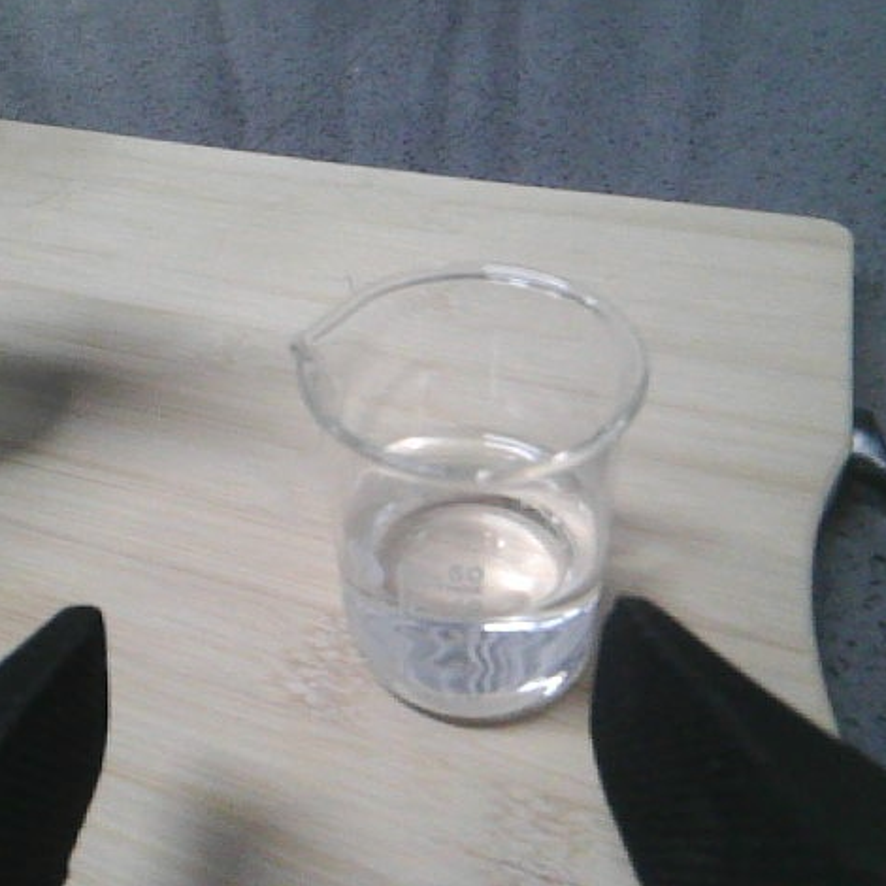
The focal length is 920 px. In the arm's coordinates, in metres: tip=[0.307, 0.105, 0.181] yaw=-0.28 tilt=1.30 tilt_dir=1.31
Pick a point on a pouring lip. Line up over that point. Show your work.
Pouring lip: at (560, 464)
Spot straight below the gripper: (398, 832)
Gap right in the picture ≈ 0.028 m
Gap up in the picture ≈ 0.018 m
Picture right, in the arm's axes = (cos(yaw), sin(yaw)) = (cos(-0.28), sin(-0.28)) = (0.961, -0.276)
Picture up, in the arm's axes = (-sin(yaw), cos(yaw)) = (0.276, 0.961)
Move = gap right × picture right + gap up × picture up = 0.028 × (0.961, -0.276) + 0.018 × (0.276, 0.961) = (0.032, 0.010) m
Target = tip + move = (0.307, 0.105) + (0.032, 0.010) = (0.339, 0.115) m
Distance to move = √(0.032² + 0.010²) = 0.034 m
Lined up already (within 0.02 m)? 0.034 ≥ 0.02, so no
